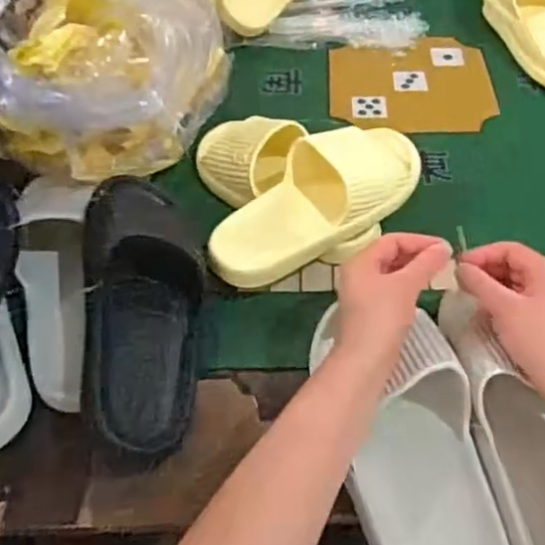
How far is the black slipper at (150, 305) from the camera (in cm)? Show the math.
Edge pixels: (144, 180), (141, 466)
Actual span across the view ~ 24.3 cm
Apparent span = sqrt((144 - 141)**2 + (466 - 180)**2) = 286 px
Focal length ~ 650 px
Distance from the camera = focal length * actual span / apparent span = 650 * 24.3 / 286 = 55.2 cm
